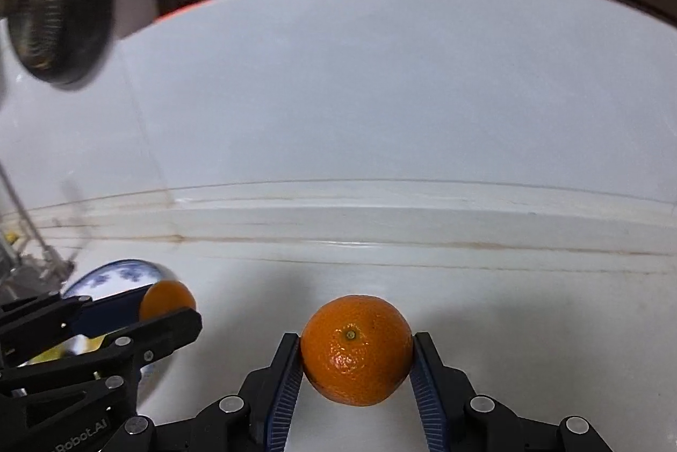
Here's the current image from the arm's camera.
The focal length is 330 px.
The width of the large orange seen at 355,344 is 38 millimetres.
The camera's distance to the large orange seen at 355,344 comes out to 102 millimetres.
